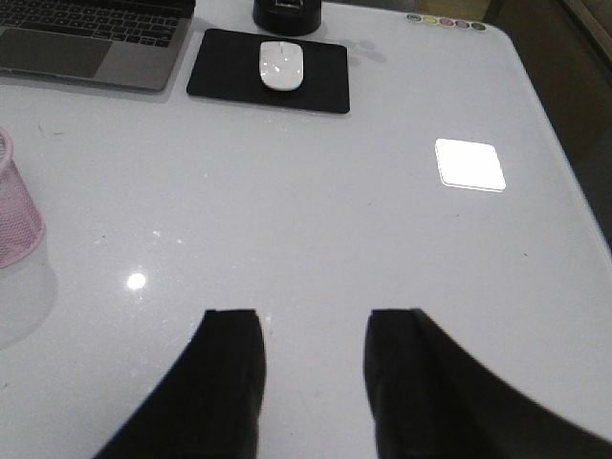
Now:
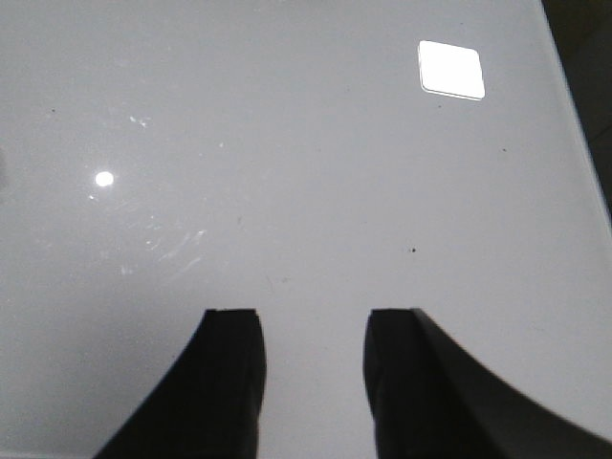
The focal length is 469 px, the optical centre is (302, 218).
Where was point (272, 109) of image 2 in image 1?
[298, 212]
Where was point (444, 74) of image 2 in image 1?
[462, 169]
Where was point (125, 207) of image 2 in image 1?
[161, 316]
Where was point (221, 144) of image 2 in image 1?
[251, 249]
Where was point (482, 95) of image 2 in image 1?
[503, 187]
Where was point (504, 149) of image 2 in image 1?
[531, 239]
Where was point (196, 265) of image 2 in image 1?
hidden
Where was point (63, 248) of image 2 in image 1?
[102, 360]
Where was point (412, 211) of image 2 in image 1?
[443, 308]
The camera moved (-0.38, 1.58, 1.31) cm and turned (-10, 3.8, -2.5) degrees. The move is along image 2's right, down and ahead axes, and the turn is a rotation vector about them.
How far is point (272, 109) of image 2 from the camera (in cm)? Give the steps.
Match in image 1: (298, 212)
Lens distortion: small
Without the rotation = (298, 212) rotated by (10, -3.8, 2.5) degrees = (268, 128)
Parallax in y = 128 - 109 = 19 px
Pixels from centre = 128 - 218 = -90 px
Depth = (focal length * move down - pixels from centre * move ahead) / parallax = (469 * 1.58 - (-90) * 1.31) / 19 = (741.02 - (-117.9)) / 19 = 858.92 / 19 = 45.2 cm
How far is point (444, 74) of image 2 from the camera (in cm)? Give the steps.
Match in image 1: (462, 169)
Lens distortion: small
Without the rotation = (462, 169) rotated by (10, -3.8, 2.5) degrees = (436, 92)
Parallax in y = 92 - 74 = 18 px
Pixels from centre = 92 - 218 = -126 px
Depth = (focal length * move down - pixels from centre * move ahead) / parallax = (469 * 1.58 - (-126) * 1.31) / 18 = (741.02 - (-165.06)) / 18 = 906.08 / 18 = 50.3 cm
